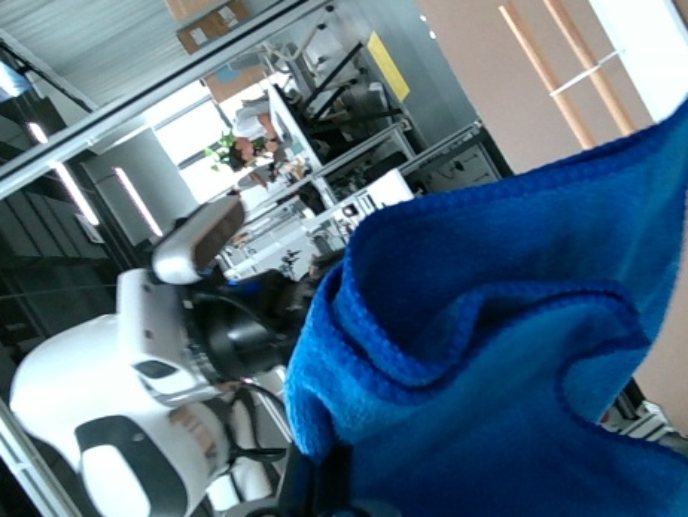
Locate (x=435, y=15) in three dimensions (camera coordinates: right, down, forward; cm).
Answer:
(18.4, -48.8, 115.3)

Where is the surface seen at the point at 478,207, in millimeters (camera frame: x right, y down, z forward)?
(36, -13, 152)

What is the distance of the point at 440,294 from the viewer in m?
0.156

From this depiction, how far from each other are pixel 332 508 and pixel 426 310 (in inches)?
2.25

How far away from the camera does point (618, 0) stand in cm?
64.9

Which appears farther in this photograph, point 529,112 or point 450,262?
point 529,112

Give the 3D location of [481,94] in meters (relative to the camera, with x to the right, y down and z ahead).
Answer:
(0.277, -0.329, 1.152)

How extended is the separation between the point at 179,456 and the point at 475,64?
0.938 meters

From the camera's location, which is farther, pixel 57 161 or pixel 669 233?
pixel 57 161

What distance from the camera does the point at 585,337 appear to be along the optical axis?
16.4 cm

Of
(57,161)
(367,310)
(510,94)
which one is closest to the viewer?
(367,310)

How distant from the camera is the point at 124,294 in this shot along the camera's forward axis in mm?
378

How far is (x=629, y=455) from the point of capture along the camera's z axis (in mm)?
158

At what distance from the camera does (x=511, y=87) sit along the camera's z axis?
3.359 ft

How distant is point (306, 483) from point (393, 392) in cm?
3.0

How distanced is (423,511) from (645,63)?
67.1cm

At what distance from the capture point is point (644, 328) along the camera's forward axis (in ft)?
0.579

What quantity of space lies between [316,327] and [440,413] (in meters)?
0.043

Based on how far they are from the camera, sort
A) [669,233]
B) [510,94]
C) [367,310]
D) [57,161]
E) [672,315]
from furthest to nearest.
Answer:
[57,161], [510,94], [672,315], [669,233], [367,310]

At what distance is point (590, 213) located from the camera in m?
0.157

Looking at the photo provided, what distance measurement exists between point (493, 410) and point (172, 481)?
31.9 centimetres

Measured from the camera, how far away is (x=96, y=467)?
1.345 ft

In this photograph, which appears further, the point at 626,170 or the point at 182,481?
the point at 182,481
